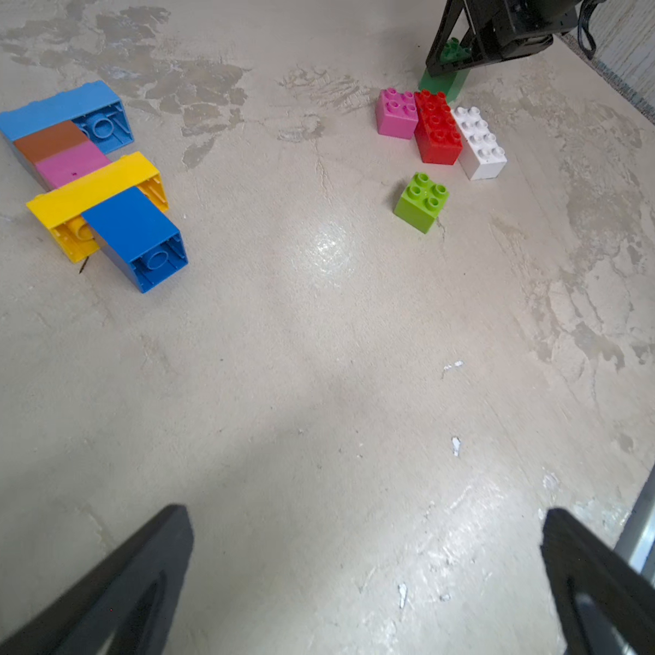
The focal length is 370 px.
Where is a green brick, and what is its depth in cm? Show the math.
Position in the image: (426, 196)
Opposite edges: (408, 223), (434, 183)
Size in pixels = √((434 − 408)² + (223 − 183)²) = 48 px
Actual size ≈ 3.5 cm
Depth = focal length × actual size / size in pixels = 370 × 3.5 / 48 = 27.0 cm
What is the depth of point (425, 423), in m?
0.225
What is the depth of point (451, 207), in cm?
31.0
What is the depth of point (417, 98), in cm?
33.3
